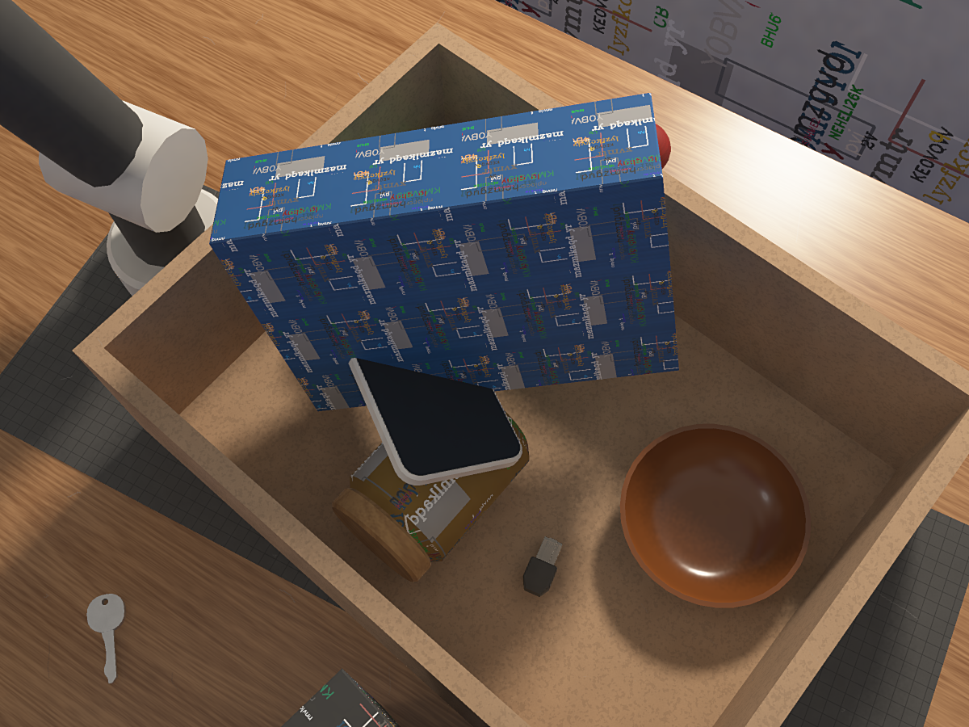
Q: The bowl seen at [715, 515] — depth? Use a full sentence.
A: The picture puts the bowl seen at [715, 515] at a depth of 62.1 cm.
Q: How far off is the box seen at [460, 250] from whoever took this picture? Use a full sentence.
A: The box seen at [460, 250] lies at roughly 47.9 cm from the camera.
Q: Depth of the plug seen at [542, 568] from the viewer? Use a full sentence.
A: The plug seen at [542, 568] lies at roughly 60.0 cm from the camera.
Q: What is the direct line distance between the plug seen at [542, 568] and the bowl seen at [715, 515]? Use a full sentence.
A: Going straight from the plug seen at [542, 568] to the bowl seen at [715, 515] covers 11.4 cm.
